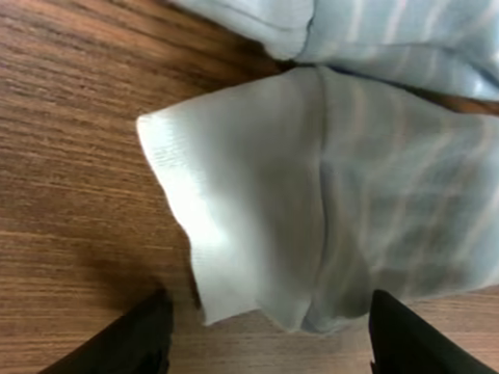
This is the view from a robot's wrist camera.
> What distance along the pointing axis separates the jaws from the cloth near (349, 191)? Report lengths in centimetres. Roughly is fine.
1 cm
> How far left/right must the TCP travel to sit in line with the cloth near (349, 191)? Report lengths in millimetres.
22 mm right
